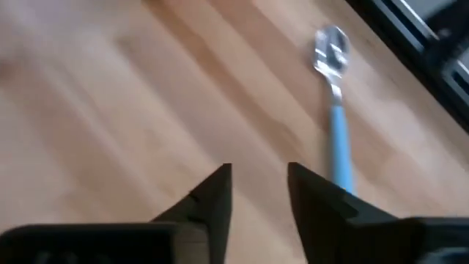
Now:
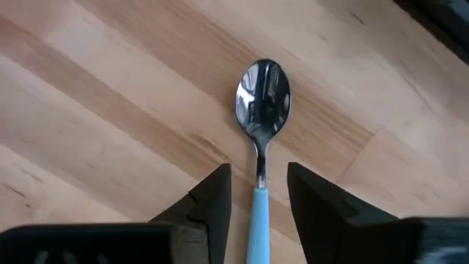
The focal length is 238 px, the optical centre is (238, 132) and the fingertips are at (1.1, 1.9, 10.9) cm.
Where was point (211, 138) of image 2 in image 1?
[290, 124]
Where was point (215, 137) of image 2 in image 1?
[293, 120]
